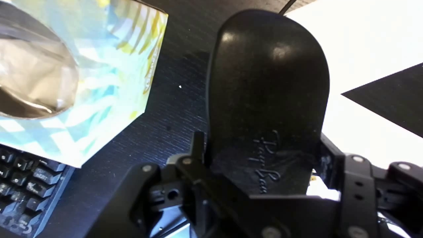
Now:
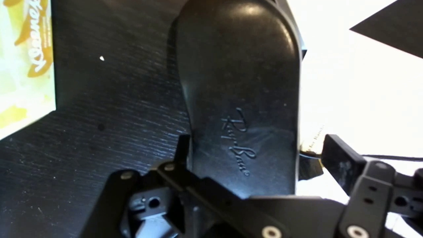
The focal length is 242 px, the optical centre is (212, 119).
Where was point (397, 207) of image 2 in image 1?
on the gripper
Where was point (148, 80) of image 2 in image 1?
[205, 104]
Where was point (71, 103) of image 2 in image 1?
[154, 110]
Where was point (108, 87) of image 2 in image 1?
[179, 104]
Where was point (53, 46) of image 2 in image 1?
[153, 75]
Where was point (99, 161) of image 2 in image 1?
[161, 150]
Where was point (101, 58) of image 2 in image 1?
[180, 86]
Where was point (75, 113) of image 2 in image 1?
[155, 117]
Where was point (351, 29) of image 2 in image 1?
[342, 94]
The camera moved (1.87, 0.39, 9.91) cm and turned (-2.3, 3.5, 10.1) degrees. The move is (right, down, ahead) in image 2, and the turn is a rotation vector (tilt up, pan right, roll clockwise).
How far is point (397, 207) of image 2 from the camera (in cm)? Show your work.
Match in image 1: it moves with the camera, so can't triangulate
Depth ≈ 11.1 cm
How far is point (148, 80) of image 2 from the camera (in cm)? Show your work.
Match in image 1: (205, 104)
Lens distortion: small
Corrected for the turn = (205, 104) rotated by (2.3, -3.5, -10.1) degrees = (187, 97)
Disparity in x = 187 - 148 = 39 px
Pixels from centre = 187 - 212 = -25 px
Depth = (focal length * move right - pixels from centre * move ahead) / disparity = (242 * 1.87 - (-25) * 9.91) / 39 = (452.54 - (-247.75)) / 39 = 700.29 / 39 = 18.0 cm
